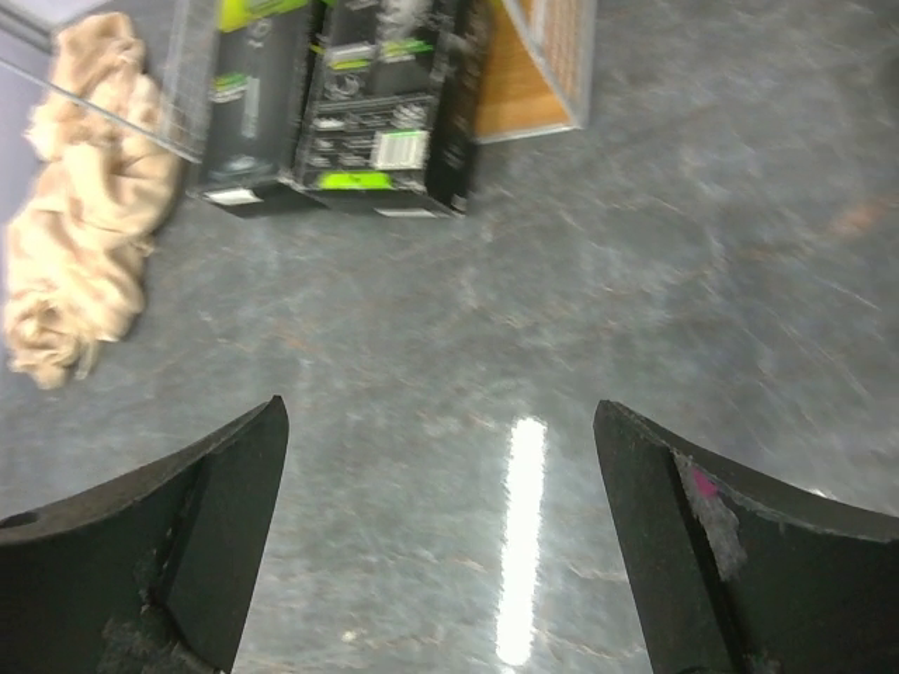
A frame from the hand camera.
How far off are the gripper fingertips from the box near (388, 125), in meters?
approx 0.234 meters
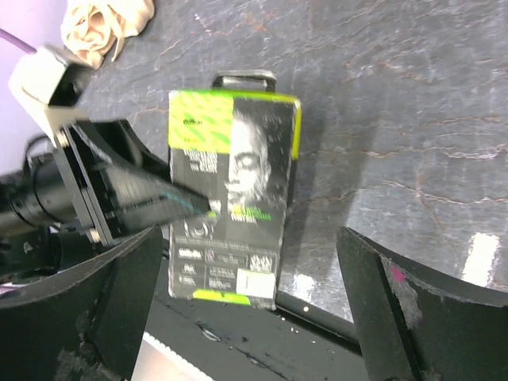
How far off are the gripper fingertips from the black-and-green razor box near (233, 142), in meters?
approx 0.112 meters
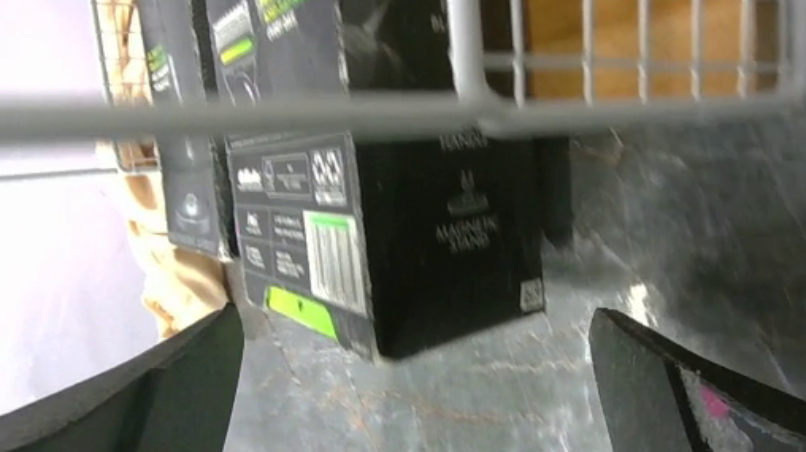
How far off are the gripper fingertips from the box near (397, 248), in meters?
approx 0.019 meters
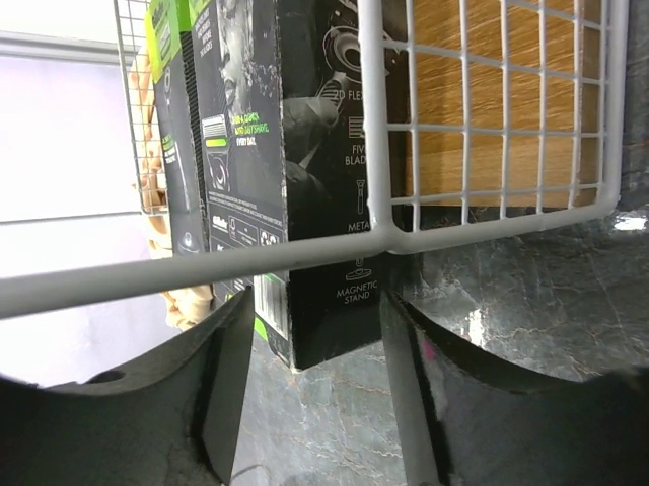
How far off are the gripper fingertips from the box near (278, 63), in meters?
approx 0.082 meters
